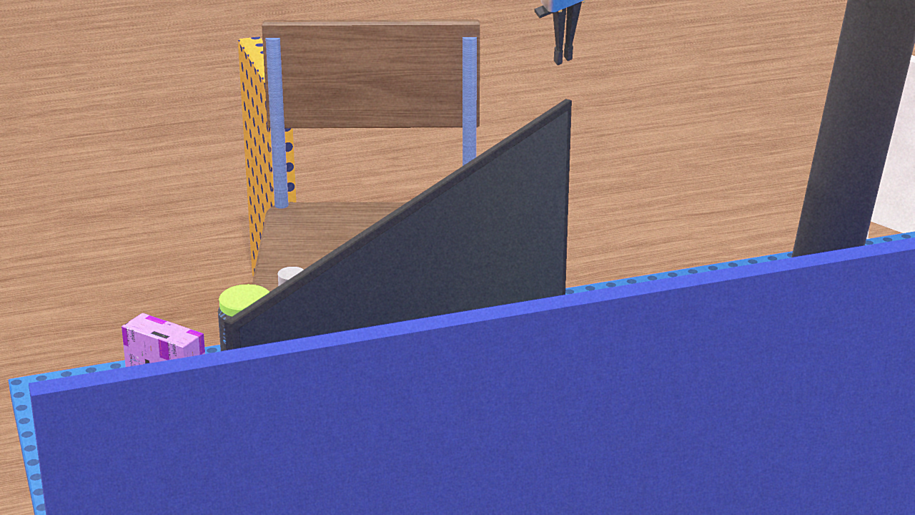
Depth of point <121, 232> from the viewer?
Approximately 4.46 metres

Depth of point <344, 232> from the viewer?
Approximately 3.44 metres

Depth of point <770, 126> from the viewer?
Approximately 5.06 metres

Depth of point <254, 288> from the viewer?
Approximately 2.29 metres

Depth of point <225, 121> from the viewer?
Approximately 5.09 metres

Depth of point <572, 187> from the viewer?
Approximately 4.69 metres

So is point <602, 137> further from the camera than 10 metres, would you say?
Nope

